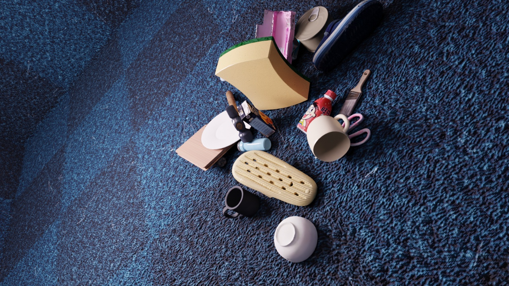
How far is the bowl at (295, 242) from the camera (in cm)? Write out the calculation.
Edges: (295, 216), (295, 262)
Real size: about 11.7 cm
Size in pixels = 262 - 216 = 46 px
Focal length: about 360 px
Distance from the camera = focal length * real size / size in pixels = 360 * 11.7 / 46 = 91.6 cm
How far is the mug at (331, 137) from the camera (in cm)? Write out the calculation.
Edges: (328, 115), (328, 161)
Real size: about 11.9 cm
Size in pixels = 161 - 115 = 46 px
Distance from the camera = focal length * real size / size in pixels = 360 * 11.9 / 46 = 93.1 cm
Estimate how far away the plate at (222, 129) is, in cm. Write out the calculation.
Edges: (202, 144), (234, 125)
Real size: about 13.1 cm
Size in pixels = sqrt((234 - 202)^2 + (144 - 125)^2) = 37 px
Distance from the camera = focal length * real size / size in pixels = 360 * 13.1 / 37 = 127.5 cm
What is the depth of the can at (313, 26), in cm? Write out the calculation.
Edges: (323, 6), (302, 44)
Real size: about 14.1 cm
Size in pixels = sqrt((323 - 302)^2 + (44 - 6)^2) = 43 px
Distance from the camera = focal length * real size / size in pixels = 360 * 14.1 / 43 = 118.0 cm
